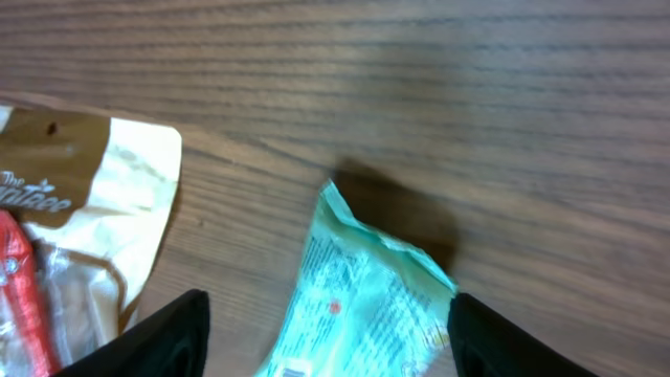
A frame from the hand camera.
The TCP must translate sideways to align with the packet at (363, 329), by 1.4 cm right.
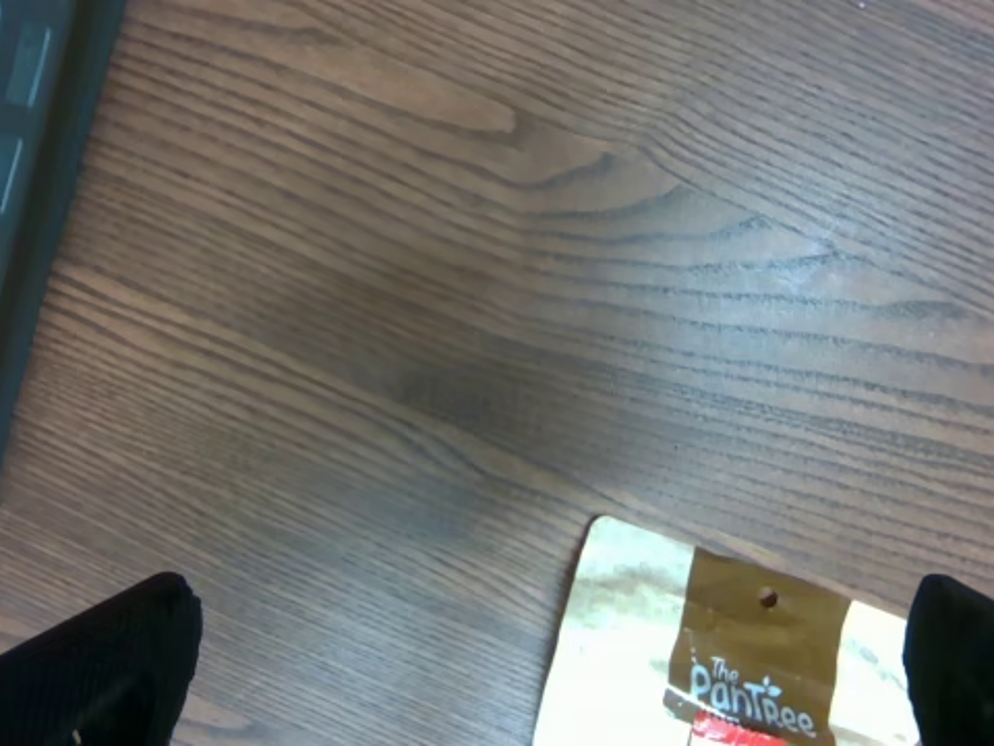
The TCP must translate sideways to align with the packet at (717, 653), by 7.4 cm right.
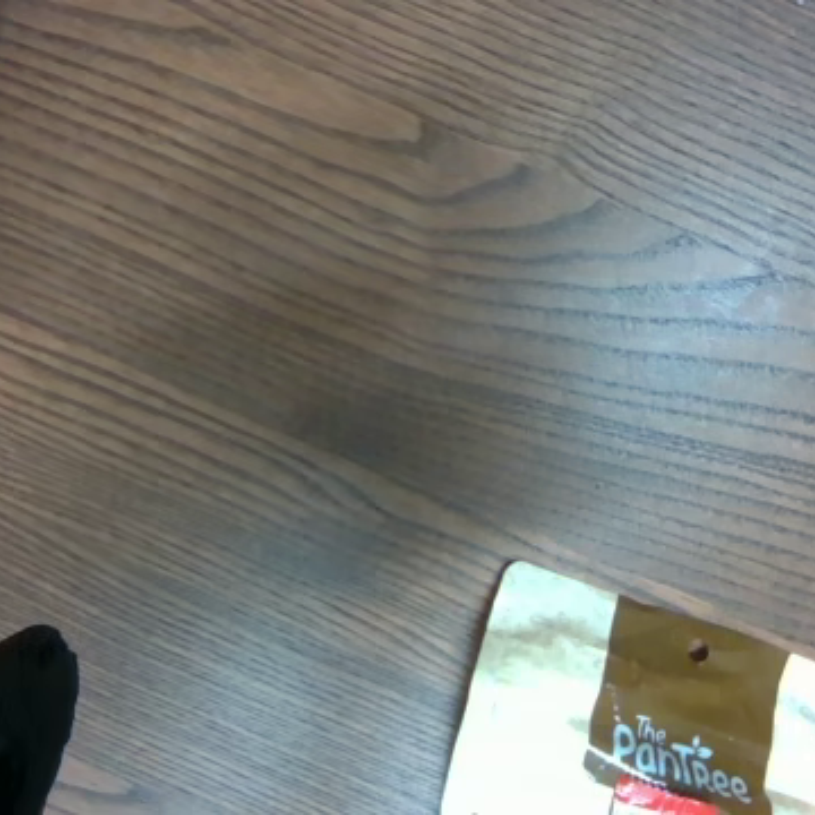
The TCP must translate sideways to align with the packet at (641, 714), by 7.4 cm right.
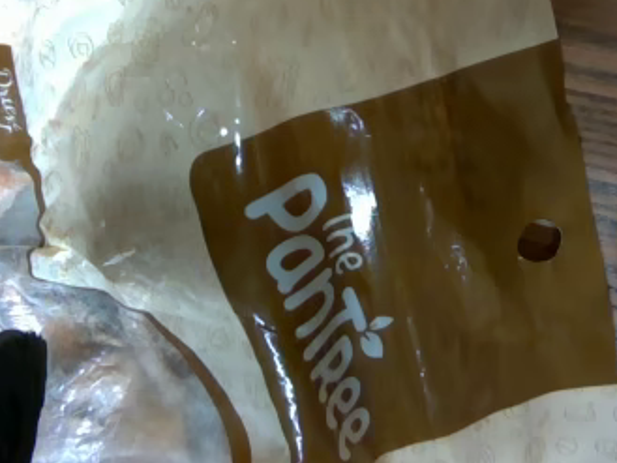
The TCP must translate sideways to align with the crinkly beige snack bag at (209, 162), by 1.9 cm left.
